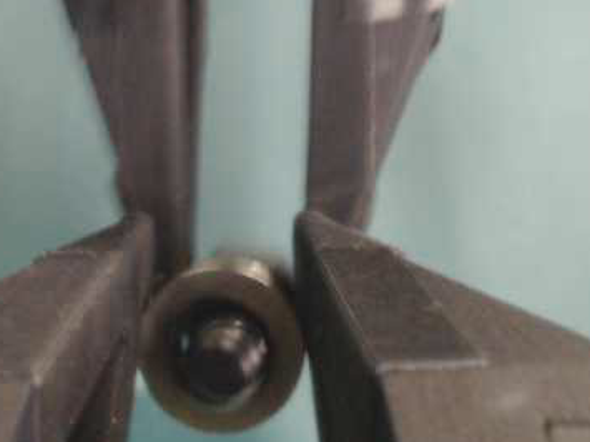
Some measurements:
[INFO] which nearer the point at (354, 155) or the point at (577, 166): the point at (354, 155)
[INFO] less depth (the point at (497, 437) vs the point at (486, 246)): the point at (497, 437)
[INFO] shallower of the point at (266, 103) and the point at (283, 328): the point at (283, 328)
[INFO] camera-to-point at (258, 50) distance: 33 cm
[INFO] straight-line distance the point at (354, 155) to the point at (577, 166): 19 cm
